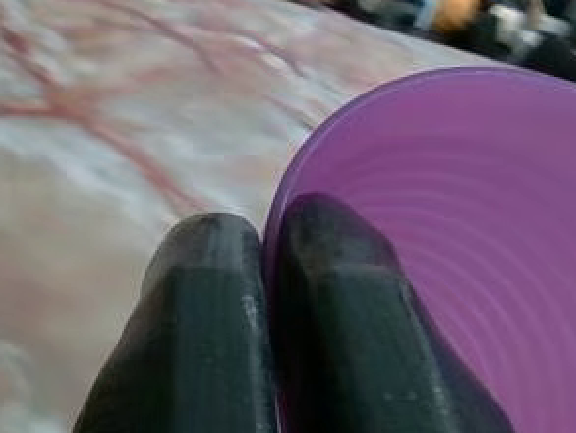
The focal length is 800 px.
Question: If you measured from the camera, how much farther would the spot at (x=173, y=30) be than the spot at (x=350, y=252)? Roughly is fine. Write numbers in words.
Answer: fifty-four centimetres

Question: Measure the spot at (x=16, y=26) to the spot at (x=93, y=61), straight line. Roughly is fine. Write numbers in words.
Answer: six centimetres

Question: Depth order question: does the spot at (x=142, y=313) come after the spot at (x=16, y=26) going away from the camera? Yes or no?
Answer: no

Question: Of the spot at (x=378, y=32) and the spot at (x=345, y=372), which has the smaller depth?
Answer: the spot at (x=345, y=372)

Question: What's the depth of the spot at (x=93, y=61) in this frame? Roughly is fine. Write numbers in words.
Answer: fifty-two centimetres

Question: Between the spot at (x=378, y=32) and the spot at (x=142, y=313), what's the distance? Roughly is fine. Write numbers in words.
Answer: seventy-seven centimetres

